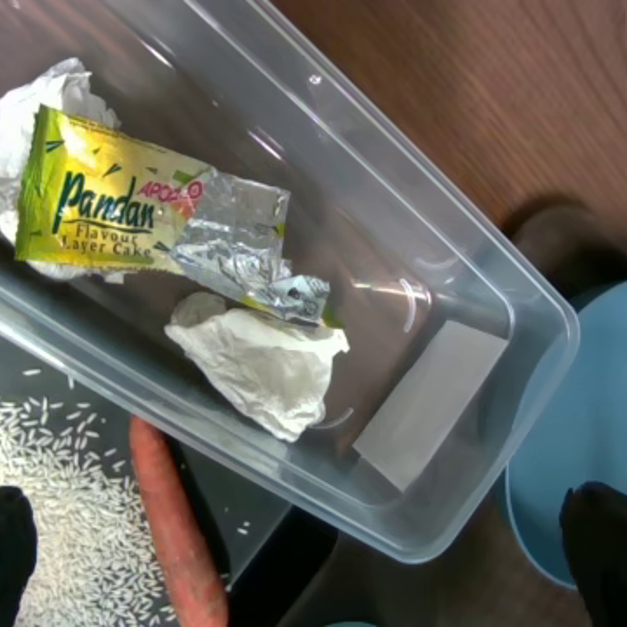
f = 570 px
Operator: Could you check which is nearer to the camera, the white tissue at pixel (262, 356) or the yellow-green snack wrapper at pixel (110, 192)?
Robot: the yellow-green snack wrapper
Operator: Jaw opening for the yellow-green snack wrapper at pixel (110, 192), in inches?
Robot: approx. 2.6 inches
Operator: Estimate the distance that separates the white tissue at pixel (262, 356) and the yellow-green snack wrapper at pixel (110, 192). Report lengths in inches.
Robot: approx. 3.8 inches
